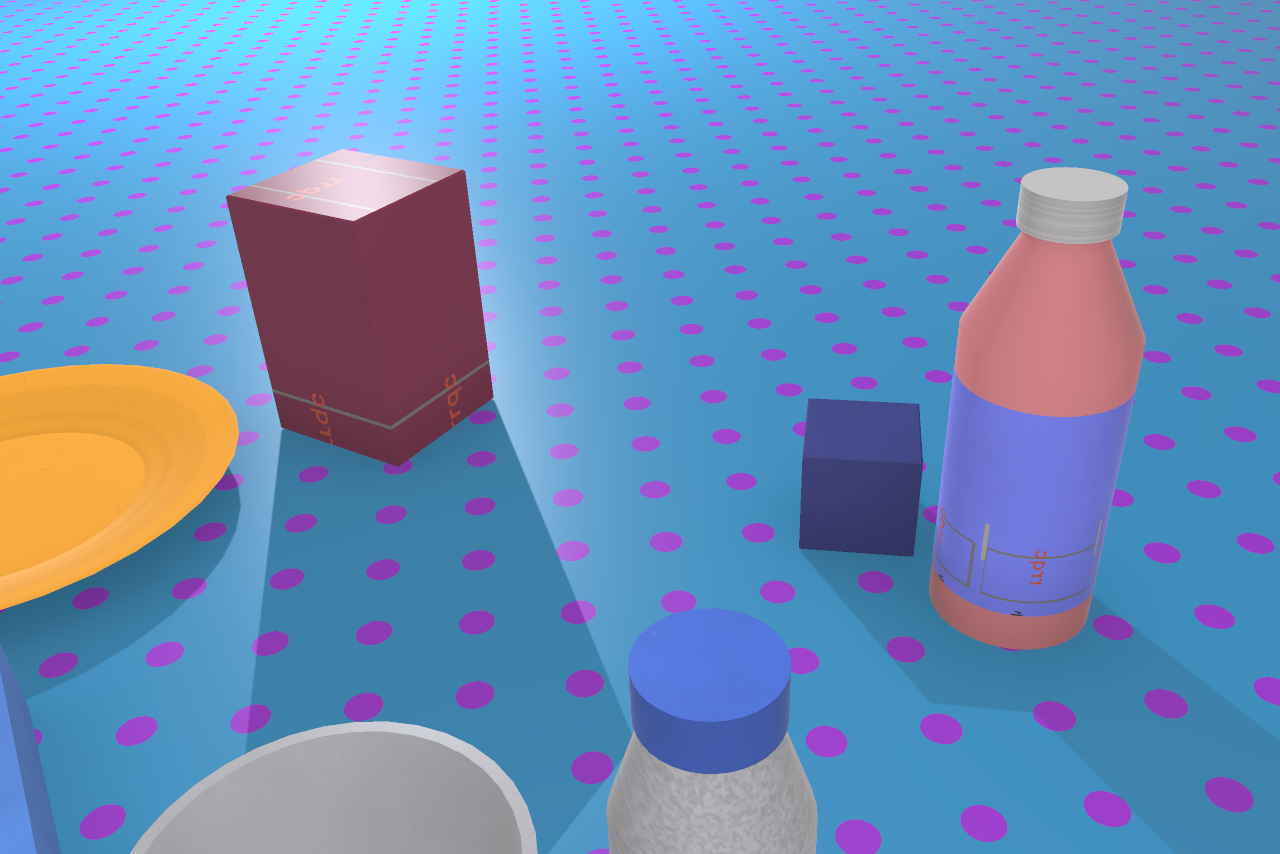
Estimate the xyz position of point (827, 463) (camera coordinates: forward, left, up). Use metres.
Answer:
(0.424, -0.070, -0.014)

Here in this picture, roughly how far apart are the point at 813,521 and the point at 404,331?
194mm

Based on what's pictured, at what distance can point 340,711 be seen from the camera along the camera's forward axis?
0.382 m

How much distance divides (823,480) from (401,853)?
220 mm

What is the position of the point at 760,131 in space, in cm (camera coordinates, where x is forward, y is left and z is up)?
(92.1, -9.8, 24.0)

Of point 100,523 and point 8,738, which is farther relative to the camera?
point 100,523

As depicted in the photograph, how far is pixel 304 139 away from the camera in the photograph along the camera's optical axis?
3.136 ft

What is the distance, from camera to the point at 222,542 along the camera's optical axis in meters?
0.468

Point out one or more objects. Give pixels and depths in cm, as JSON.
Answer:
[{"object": "box", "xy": [366, 300], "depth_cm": 46.8}, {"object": "bottle", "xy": [1038, 419], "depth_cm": 34.7}]

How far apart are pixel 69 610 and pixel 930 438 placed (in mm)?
365

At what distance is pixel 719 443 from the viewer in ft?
1.696

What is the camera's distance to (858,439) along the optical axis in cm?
43.2

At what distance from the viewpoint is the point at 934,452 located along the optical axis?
503 mm

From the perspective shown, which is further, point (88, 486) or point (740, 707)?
point (88, 486)

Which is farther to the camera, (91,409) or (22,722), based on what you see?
(91,409)

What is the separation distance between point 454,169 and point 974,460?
264 millimetres

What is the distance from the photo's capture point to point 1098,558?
38.7cm

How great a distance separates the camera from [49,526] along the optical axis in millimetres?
476
